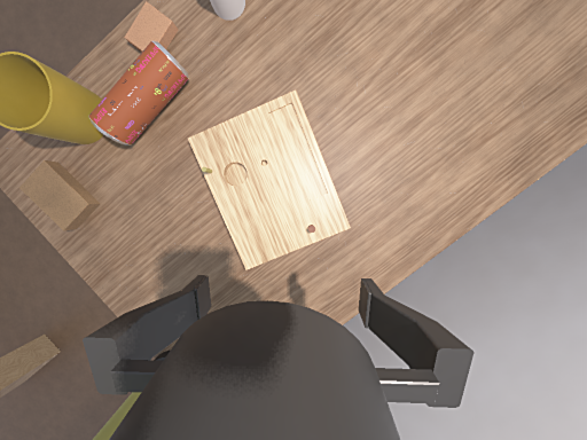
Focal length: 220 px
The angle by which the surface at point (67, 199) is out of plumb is 90°.
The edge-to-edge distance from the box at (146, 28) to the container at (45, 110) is 88 mm.
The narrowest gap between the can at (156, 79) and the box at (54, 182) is 100 mm.
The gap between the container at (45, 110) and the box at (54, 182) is 38 mm.
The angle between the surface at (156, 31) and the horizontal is 1°.
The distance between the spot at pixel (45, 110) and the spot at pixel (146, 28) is 187 mm.
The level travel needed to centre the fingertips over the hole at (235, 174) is 123 mm.
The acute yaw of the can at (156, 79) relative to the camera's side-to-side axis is 45°.
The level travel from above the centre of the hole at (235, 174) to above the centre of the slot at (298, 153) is 94 mm.
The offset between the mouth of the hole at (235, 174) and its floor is 12 mm.
